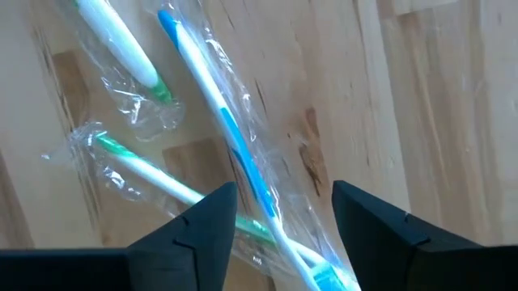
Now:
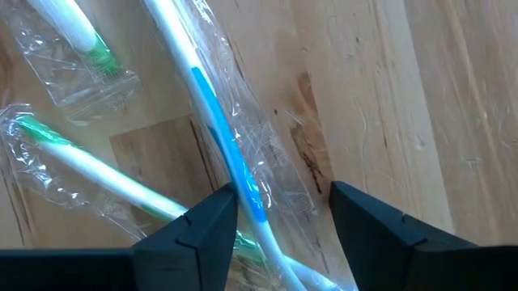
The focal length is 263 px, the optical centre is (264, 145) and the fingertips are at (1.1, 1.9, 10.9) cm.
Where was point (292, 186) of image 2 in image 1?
[296, 191]
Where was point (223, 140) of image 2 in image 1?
[244, 159]
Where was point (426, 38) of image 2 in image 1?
[401, 86]
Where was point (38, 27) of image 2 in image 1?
[117, 70]
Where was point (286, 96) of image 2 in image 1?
[296, 125]
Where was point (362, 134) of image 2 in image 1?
[351, 154]
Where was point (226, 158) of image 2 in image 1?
[246, 172]
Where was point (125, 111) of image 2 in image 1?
[176, 131]
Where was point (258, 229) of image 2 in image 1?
[270, 221]
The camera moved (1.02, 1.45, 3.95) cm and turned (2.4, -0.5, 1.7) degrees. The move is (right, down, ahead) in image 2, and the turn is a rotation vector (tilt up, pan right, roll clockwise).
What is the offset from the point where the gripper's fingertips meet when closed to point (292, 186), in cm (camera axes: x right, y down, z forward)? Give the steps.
In image 1: (296, 191)
Lens distortion: small
Corrected for the turn = (296, 191) rotated by (-2.4, 0.5, -1.7) degrees = (300, 201)
Disparity in y = 201 - 186 = 15 px
Pixels from centre = 201 - 145 = 56 px
Depth = (focal length * move down - pixels from centre * move ahead) / disparity = (263 * 1.45 - 56 * 3.95) / 15 = (381.35 - 221.2) / 15 = 160.15 / 15 = 10.7 cm
Right of the camera = (x - centre x) * depth / focal length = (292 - 264) * 10.7 / 263 = 1.1 cm
Down from the camera = (y - centre y) * depth / focal length = (186 - 145) * 10.7 / 263 = 1.7 cm
Offset = (right, down, depth) - fingertips = (1.1, 1.7, 10.7) - (1.1, 1.9, 10.9) = (0.0, -0.2, -0.2) cm
If I closed now, would that point be between the fingertips? yes
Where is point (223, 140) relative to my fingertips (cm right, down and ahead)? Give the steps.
In image 1: (244, 159)
Lens distortion: small
Corrected for the turn = (244, 159) rotated by (-2.4, 0.5, -1.7) degrees = (247, 171)
Disparity in y = 171 - 140 = 31 px
Pixels from centre = 171 - 145 = 26 px
Depth = (focal length * move down - pixels from centre * move ahead) / disparity = (263 * 1.45 - 26 * 3.95) / 31 = (381.35 - 102.7) / 31 = 278.65 / 31 = 9.0 cm
Right of the camera = (x - centre x) * depth / focal length = (223 - 264) * 9.0 / 263 = -1.4 cm
Down from the camera = (y - centre y) * depth / focal length = (140 - 145) * 9.0 / 263 = -0.2 cm
Offset = (right, down, depth) - fingertips = (-1.4, -0.2, 9.0) - (1.1, 1.9, 10.9) = (-2.5, -2.1, -1.9) cm
If I closed now, would that point be between the fingertips? no
